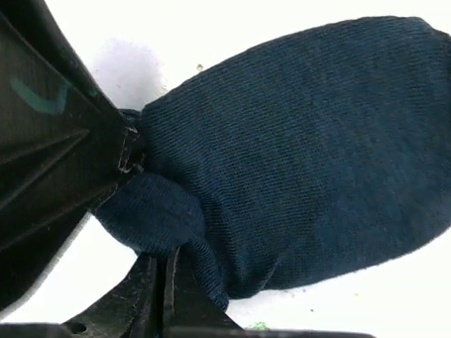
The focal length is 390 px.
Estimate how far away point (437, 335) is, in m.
0.149
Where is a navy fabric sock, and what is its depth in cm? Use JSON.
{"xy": [314, 157], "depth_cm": 13.2}
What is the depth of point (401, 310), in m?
0.148
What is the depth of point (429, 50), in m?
0.123
